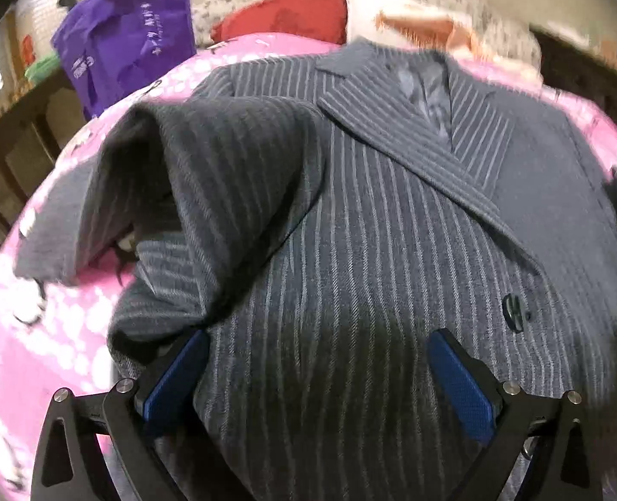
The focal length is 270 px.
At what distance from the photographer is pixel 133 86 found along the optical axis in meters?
0.377

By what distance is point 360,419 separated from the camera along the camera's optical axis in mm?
85

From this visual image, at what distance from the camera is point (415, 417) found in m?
0.083

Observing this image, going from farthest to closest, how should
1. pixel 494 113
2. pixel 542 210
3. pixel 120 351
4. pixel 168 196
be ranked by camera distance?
pixel 494 113
pixel 542 210
pixel 168 196
pixel 120 351

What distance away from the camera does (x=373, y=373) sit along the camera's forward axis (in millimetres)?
96

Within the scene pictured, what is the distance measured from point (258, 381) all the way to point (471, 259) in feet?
0.383

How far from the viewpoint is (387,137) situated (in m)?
0.172

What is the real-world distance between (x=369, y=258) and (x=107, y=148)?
12.2 centimetres

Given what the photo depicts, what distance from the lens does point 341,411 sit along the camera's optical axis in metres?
0.087

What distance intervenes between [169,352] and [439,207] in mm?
151

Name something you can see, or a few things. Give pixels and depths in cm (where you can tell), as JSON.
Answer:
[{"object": "grey pinstriped suit jacket", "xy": [364, 220], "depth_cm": 14.3}, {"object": "pink patterned bedspread", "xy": [42, 344]}]

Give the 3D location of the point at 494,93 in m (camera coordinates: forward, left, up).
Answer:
(0.193, -0.195, 0.171)

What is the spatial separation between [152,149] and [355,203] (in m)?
0.111

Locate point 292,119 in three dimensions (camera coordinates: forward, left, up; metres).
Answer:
(0.117, 0.008, 0.064)

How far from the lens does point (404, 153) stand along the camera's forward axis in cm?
16.1

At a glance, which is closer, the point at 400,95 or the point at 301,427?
the point at 301,427

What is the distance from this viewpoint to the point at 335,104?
0.623 ft

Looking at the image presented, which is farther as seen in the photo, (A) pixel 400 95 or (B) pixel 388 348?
(A) pixel 400 95
